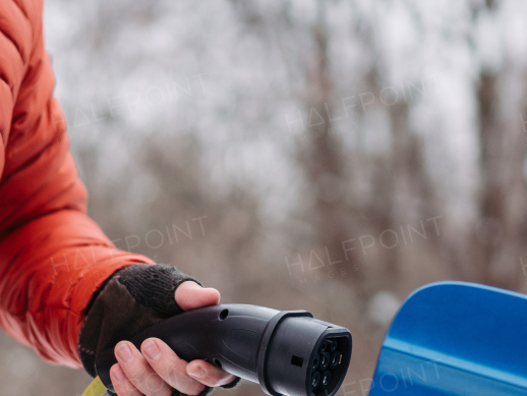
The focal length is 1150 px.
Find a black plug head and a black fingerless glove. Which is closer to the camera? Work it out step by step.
Black plug head: at (305, 357), depth ≈ 83.9 cm
Black fingerless glove: at (128, 321), depth ≈ 95.6 cm
Comparison: 83.9 < 95.6
Answer: black plug head
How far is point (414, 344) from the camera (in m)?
0.713
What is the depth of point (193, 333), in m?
0.911
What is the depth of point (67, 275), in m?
1.022
